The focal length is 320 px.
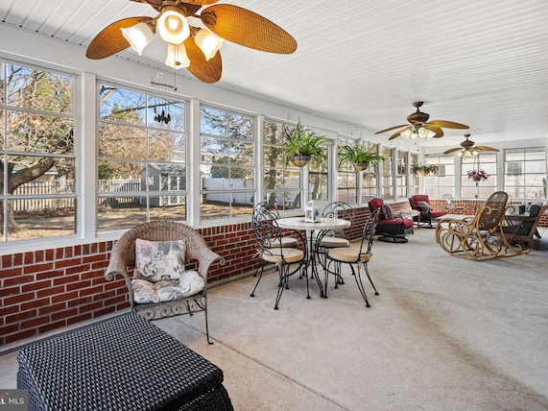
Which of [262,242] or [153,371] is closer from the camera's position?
[153,371]

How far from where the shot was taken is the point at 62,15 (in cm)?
231

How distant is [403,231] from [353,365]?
489 centimetres

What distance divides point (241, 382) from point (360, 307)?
5.18 feet

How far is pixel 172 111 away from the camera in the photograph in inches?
143

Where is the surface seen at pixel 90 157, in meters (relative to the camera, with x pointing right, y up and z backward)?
(-1.65, 0.43, -2.90)

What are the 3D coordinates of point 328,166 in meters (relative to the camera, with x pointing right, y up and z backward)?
(1.05, 0.75, -6.24)

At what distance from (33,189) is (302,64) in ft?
8.95

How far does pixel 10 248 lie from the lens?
2.47 metres

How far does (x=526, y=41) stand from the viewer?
2811 mm

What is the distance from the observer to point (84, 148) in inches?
113

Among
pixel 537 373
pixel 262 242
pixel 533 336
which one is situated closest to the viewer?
pixel 537 373

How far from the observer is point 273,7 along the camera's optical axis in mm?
2234

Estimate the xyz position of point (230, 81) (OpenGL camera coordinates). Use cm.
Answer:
(-51, 146, -381)

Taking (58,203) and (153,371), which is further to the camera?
(58,203)

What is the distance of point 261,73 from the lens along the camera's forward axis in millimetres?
3566

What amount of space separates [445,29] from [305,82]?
163cm

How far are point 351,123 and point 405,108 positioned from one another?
4.64 ft

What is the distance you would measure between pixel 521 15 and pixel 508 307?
2.55m

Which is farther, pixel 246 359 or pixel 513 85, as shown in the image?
pixel 513 85

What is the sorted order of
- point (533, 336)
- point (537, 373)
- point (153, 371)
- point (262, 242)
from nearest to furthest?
point (153, 371), point (537, 373), point (533, 336), point (262, 242)

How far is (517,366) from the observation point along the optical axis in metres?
2.17

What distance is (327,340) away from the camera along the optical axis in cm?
252
